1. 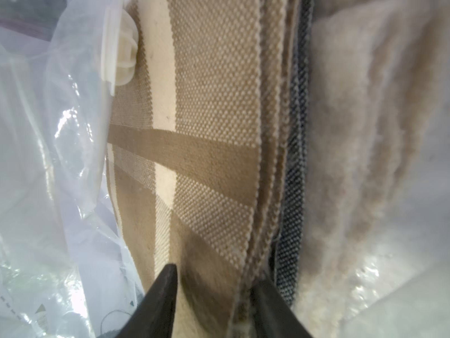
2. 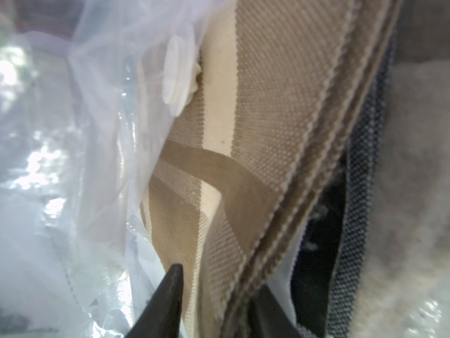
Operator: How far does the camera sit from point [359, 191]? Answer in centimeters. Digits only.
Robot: 9
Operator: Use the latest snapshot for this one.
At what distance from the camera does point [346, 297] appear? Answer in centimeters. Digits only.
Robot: 10
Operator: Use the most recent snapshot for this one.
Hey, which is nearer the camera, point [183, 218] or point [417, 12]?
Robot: point [417, 12]
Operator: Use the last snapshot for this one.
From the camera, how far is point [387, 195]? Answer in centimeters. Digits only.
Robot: 9
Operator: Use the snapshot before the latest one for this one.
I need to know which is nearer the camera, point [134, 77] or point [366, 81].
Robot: point [366, 81]
